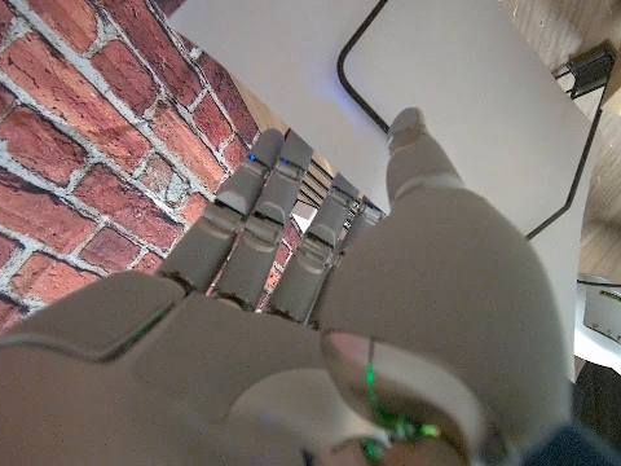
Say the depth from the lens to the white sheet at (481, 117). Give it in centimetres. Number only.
19.2
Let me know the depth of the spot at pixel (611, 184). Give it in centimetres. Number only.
32.7
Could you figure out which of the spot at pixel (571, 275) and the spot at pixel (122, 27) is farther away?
spot at pixel (122, 27)
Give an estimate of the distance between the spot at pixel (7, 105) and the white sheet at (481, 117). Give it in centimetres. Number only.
49.4
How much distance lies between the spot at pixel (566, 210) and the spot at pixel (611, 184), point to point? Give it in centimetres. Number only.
20.7
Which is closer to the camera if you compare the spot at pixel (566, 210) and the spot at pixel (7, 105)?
spot at pixel (566, 210)
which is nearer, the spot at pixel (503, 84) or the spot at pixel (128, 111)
spot at pixel (503, 84)
